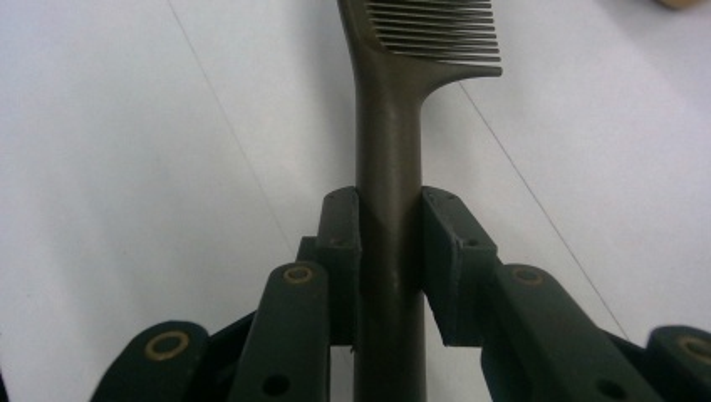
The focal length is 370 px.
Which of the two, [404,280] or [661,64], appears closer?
[404,280]

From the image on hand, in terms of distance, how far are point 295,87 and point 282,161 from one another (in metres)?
0.032

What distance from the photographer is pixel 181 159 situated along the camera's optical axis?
14.5 cm

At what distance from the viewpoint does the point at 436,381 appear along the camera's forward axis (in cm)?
12.8

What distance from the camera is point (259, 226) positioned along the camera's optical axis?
0.458 feet

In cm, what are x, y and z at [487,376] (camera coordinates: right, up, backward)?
(2.5, -3.4, -6.9)

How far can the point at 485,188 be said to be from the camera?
0.467 feet

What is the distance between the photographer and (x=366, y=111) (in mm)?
91

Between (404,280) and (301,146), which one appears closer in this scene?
(404,280)

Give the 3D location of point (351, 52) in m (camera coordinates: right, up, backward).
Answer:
(-0.001, 0.039, -0.095)

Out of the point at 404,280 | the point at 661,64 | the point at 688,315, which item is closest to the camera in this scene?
the point at 404,280

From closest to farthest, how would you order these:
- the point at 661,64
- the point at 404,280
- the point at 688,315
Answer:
the point at 404,280, the point at 688,315, the point at 661,64

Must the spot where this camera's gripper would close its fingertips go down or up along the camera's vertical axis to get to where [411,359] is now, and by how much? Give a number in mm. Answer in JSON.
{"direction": "down", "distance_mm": 30}

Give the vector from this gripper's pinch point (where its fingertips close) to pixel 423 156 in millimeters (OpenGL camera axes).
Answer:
(18, 24, -33)

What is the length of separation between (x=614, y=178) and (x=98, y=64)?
218 millimetres

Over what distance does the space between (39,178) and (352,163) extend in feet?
0.408

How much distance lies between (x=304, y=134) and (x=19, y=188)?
114 millimetres

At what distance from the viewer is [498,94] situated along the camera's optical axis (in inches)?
5.95

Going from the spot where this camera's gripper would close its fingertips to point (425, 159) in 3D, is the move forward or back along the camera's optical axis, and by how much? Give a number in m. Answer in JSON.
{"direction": "forward", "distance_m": 0.032}

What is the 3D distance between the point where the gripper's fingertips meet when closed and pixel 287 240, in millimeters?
44

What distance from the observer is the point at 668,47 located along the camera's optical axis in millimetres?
155

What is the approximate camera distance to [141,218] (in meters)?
0.140

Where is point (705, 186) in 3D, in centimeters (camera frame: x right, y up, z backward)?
(13.8, 0.5, -14.3)

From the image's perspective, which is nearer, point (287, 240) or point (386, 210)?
point (386, 210)

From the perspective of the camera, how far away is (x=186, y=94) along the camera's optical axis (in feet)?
0.495

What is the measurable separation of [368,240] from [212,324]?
0.079 metres

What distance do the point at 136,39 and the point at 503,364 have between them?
0.181 meters
